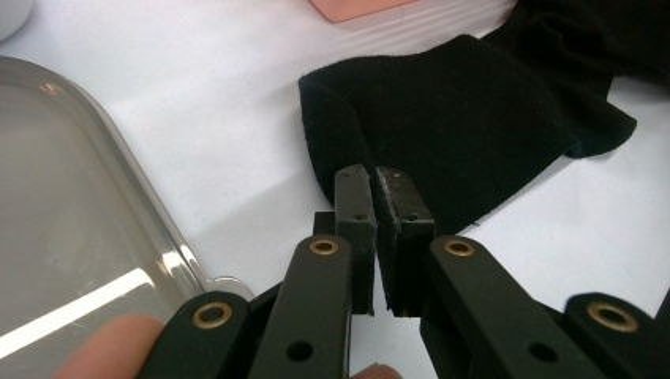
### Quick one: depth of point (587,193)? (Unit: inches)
around 6 in

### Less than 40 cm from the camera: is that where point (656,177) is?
yes

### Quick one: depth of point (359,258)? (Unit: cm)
around 7 cm

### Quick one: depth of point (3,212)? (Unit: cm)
around 9 cm

